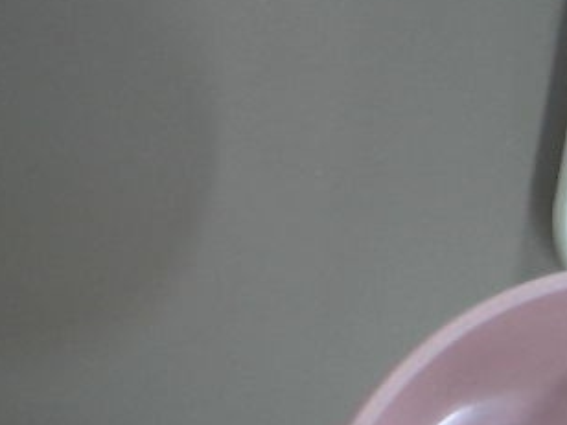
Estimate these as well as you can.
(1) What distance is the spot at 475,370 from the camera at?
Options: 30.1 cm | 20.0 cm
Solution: 20.0 cm
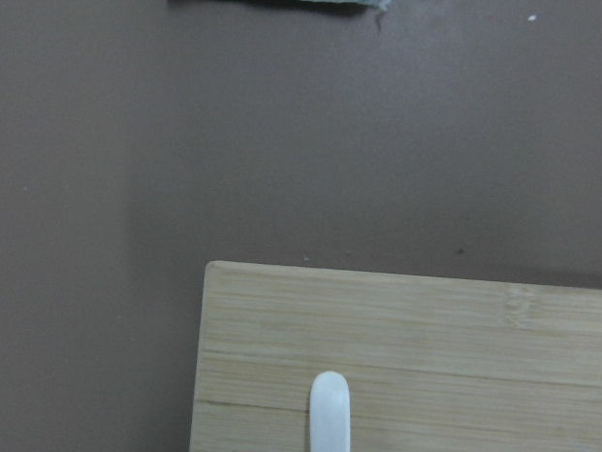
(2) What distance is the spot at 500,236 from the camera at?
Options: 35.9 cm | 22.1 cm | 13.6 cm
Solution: 22.1 cm
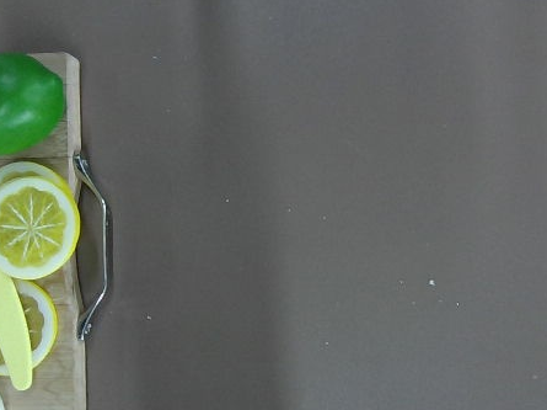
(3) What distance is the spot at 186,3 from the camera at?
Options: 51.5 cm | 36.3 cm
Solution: 36.3 cm
